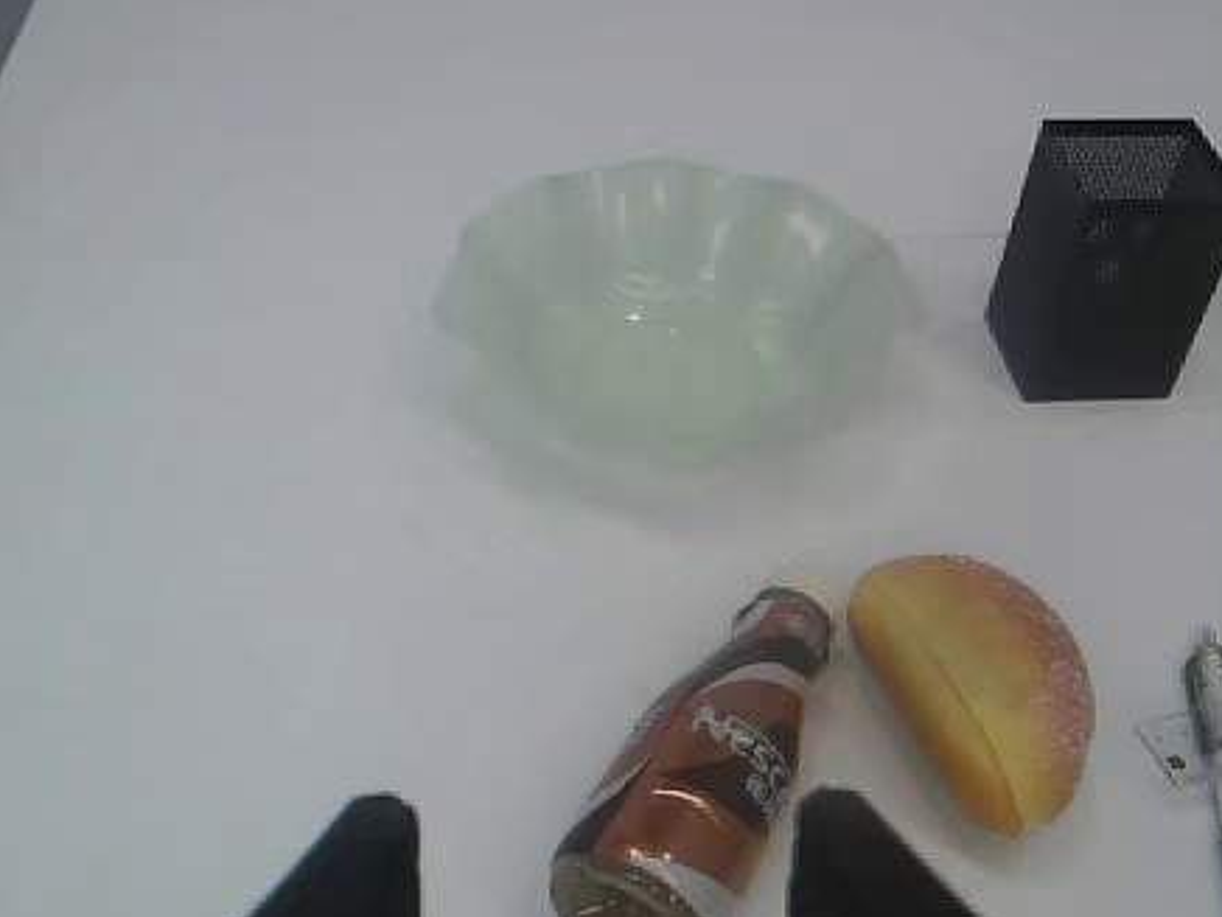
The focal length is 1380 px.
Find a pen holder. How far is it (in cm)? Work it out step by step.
Position in the image: (1130, 211)
Edges: (1076, 396), (1157, 122)
Apparent size = sqrt((1157 - 1076)^2 + (396 - 122)^2) = 286 px
Physical size: about 12.9 cm
Distance = focal length * physical size / apparent size = 1380 * 12.9 / 286 = 62.2 cm
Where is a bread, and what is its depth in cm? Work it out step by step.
Position in the image: (976, 660)
Edges: (907, 558), (1069, 797)
Apparent size = sqrt((1069 - 907)^2 + (797 - 558)^2) = 289 px
Physical size: about 10.1 cm
Distance = focal length * physical size / apparent size = 1380 * 10.1 / 289 = 48.2 cm
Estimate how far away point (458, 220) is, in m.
0.763
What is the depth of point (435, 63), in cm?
89.1
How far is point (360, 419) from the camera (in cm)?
63.9
